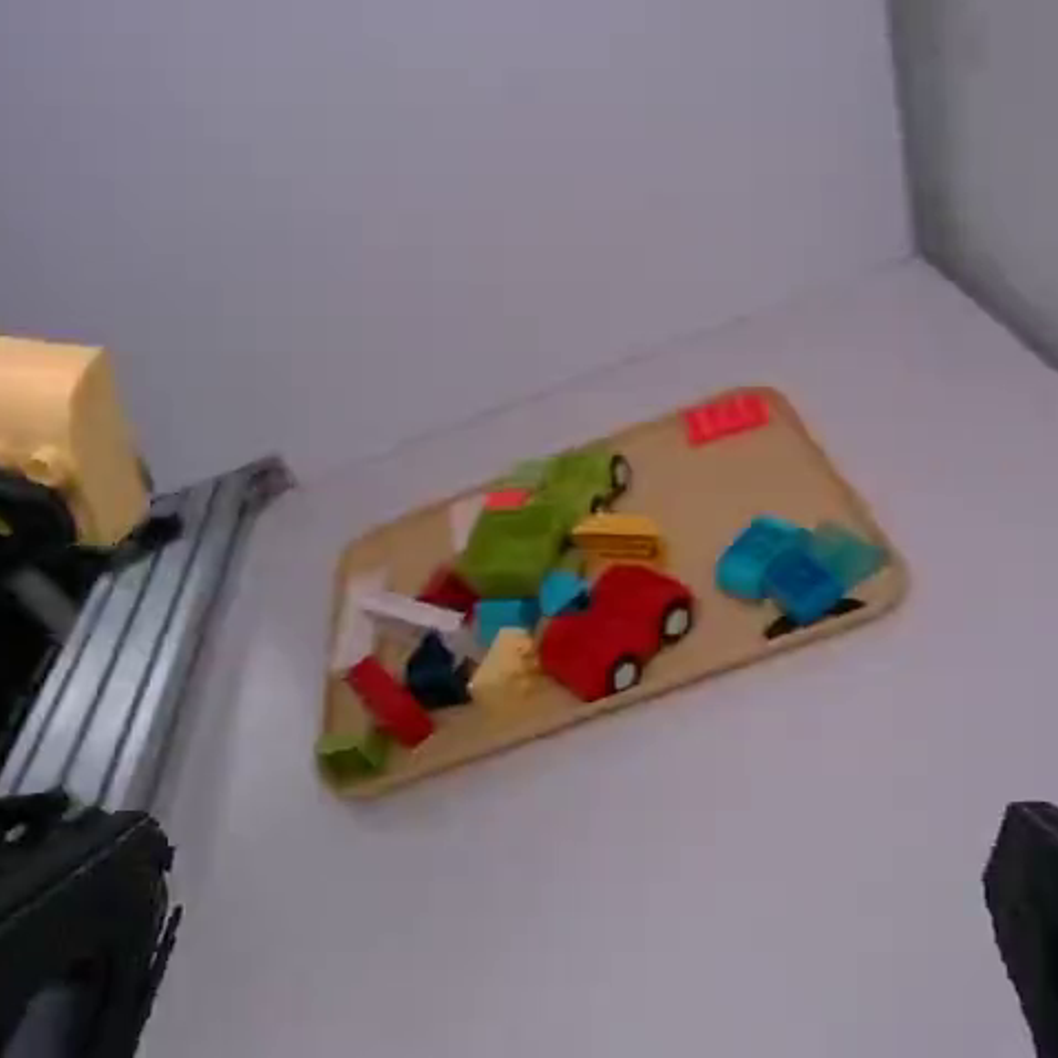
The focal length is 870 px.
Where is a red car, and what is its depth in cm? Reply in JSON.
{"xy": [617, 630], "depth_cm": 51.8}
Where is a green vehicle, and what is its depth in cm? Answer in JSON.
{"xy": [531, 529], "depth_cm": 60.5}
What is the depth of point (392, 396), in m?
0.812
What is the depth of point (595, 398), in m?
0.787
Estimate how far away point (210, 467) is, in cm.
83.4
